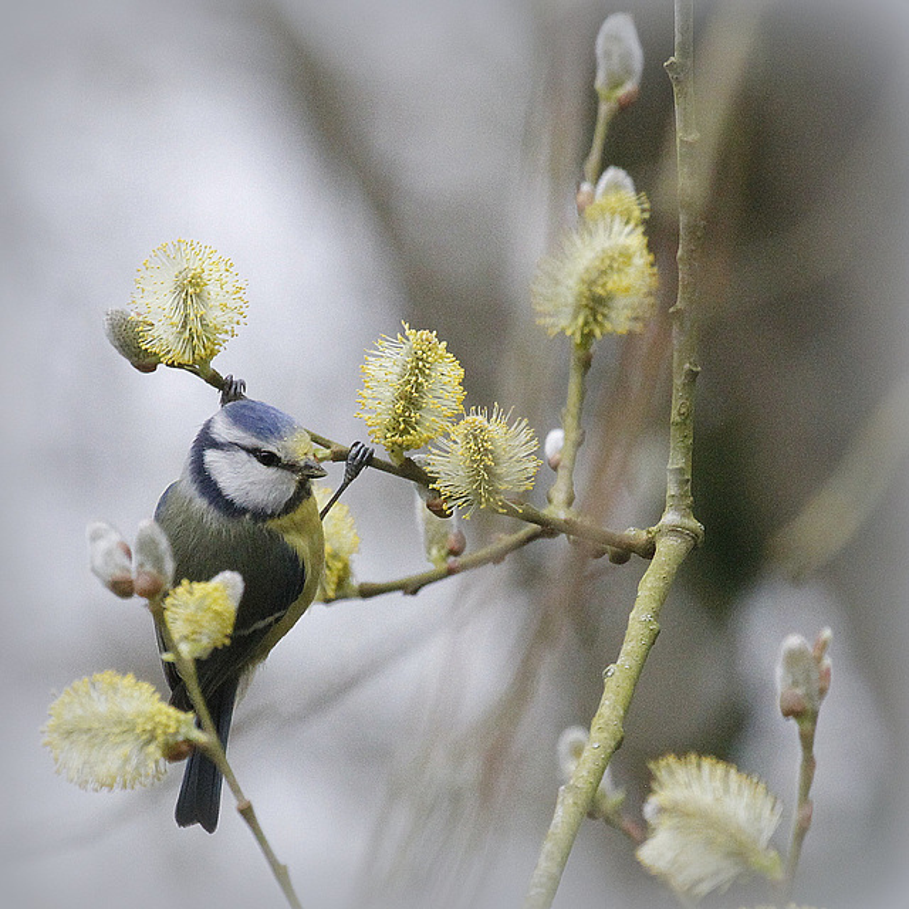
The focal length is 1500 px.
The blue tit bird @ (245, 539) has a depth from the camera of 46.6 centimetres.
The depth at the yellow pollen cluster @ (114, 732) is 31.4 centimetres.
The distance from the camera to the surface at (864, 53) is 60.8 centimetres.
The distance from the camera to the surface at (487, 460) is 33.9 centimetres.
The distance from the camera to the surface at (435, 398) is 34.9 centimetres.
